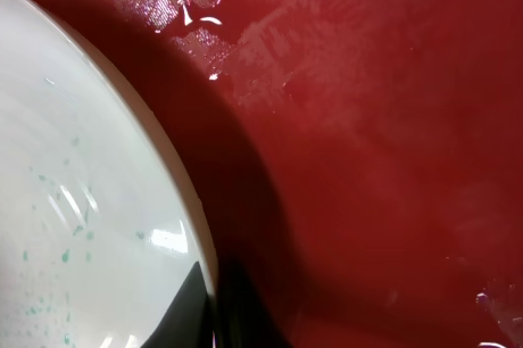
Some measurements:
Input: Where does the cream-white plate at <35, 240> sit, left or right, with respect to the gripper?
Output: left
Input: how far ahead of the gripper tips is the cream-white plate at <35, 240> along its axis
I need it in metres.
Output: 0.025 metres
